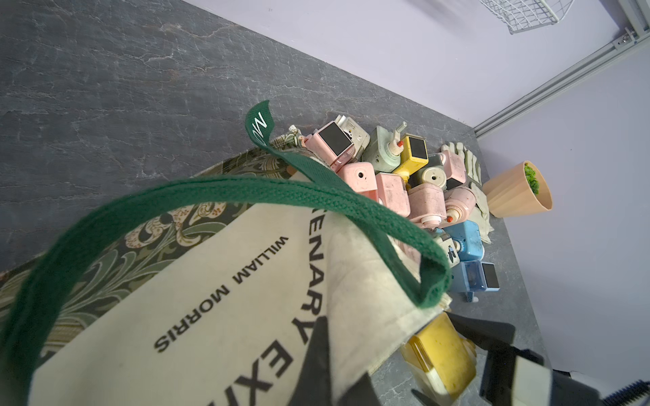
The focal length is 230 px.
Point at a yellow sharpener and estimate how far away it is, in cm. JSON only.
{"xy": [414, 158], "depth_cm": 42.5}
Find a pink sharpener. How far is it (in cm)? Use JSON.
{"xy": [391, 189], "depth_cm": 39.0}
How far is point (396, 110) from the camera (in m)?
0.613
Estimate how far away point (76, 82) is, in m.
0.282
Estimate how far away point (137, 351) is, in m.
0.107
